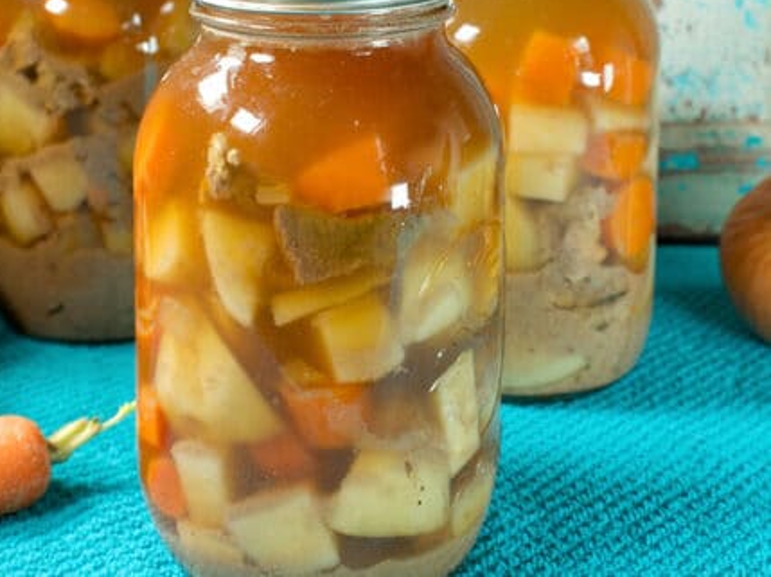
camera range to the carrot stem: 839 millimetres
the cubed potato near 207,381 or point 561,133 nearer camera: The cubed potato near 207,381
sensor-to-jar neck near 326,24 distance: 720 millimetres
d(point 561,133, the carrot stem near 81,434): 181 millimetres
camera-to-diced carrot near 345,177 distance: 718 millimetres
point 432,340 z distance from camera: 738 millimetres
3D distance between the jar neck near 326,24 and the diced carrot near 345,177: 41 millimetres
